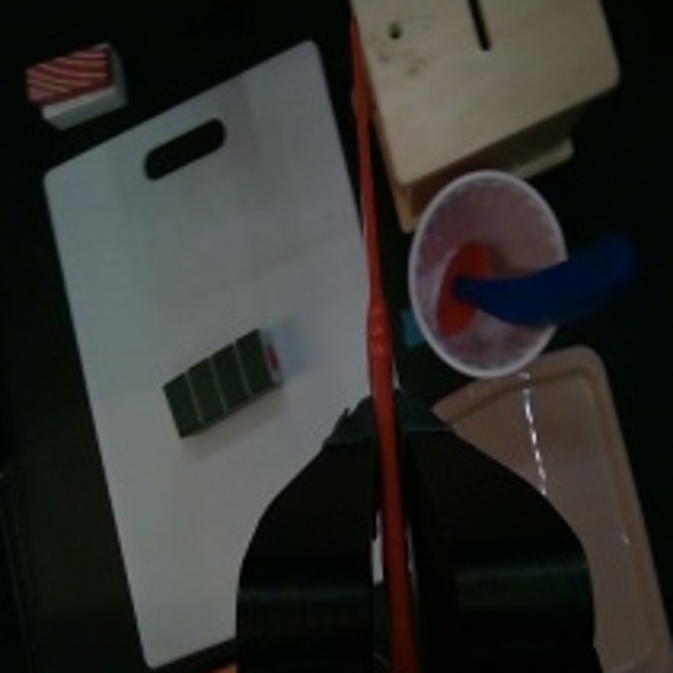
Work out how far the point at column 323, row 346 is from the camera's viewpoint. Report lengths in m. I'd say 0.44 meters.
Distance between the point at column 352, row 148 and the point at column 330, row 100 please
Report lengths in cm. It's about 4 centimeters.
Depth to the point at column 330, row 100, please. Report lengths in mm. Approximately 456 millimeters.
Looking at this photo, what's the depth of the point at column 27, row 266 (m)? That's 0.49 meters.
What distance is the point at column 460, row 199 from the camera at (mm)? Close to 341 millimeters.
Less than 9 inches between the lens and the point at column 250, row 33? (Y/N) N
